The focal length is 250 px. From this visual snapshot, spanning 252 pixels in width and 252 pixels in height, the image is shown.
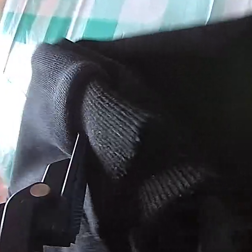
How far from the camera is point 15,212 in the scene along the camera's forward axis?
0.069 metres

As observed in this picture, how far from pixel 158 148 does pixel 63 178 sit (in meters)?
0.037

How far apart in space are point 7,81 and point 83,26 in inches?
8.58

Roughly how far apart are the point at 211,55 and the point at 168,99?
0.037 meters

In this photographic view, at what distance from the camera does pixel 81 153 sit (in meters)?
0.103

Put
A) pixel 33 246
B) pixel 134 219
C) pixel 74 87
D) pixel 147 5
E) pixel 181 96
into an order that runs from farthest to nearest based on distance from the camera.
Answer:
pixel 147 5 > pixel 181 96 > pixel 74 87 > pixel 134 219 > pixel 33 246

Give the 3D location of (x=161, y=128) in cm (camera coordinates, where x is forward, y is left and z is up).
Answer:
(9.5, -1.3, -0.1)

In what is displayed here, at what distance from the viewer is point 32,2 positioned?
1.333 ft

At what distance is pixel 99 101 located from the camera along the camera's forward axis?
10.9 cm

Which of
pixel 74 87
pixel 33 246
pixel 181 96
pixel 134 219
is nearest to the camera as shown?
pixel 33 246

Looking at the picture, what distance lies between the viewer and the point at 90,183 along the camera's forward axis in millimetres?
104

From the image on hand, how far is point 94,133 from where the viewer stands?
10.7 cm

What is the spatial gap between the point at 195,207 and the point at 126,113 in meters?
0.044

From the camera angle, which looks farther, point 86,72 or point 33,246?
point 86,72

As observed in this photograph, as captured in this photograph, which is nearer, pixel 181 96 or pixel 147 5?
pixel 181 96

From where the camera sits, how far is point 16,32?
0.435 meters

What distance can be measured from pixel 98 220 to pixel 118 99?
5.1cm

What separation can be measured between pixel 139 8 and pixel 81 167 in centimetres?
18.4

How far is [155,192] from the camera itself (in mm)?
88

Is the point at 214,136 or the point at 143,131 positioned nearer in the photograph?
the point at 143,131

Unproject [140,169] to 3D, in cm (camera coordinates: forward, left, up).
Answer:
(9.5, -0.6, -1.6)

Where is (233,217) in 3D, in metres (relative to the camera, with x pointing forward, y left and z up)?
(0.071, -0.033, -0.030)

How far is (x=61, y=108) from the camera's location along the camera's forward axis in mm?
118
